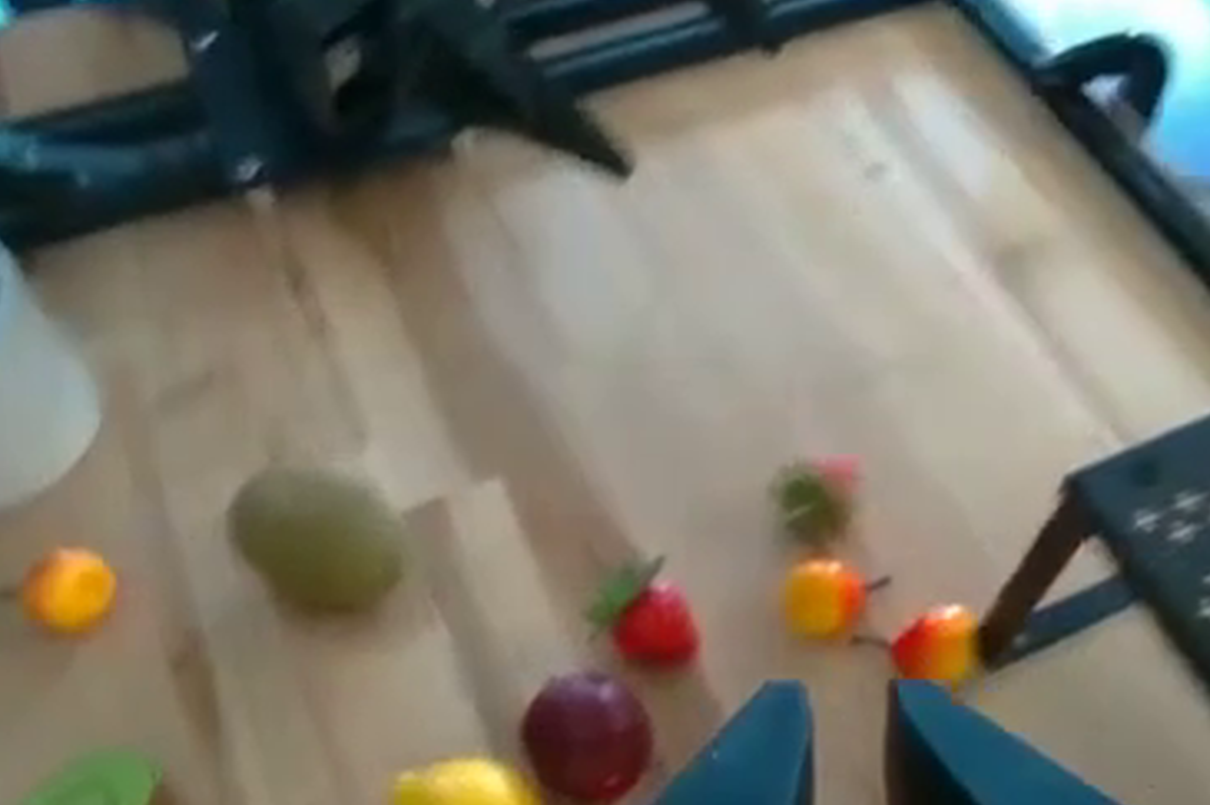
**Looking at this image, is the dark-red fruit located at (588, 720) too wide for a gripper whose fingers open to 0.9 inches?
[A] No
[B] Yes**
B

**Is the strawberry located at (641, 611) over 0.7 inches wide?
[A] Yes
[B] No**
A

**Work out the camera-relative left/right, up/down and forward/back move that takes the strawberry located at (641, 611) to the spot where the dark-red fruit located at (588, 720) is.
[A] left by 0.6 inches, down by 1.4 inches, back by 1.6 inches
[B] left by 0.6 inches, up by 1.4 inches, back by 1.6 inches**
A

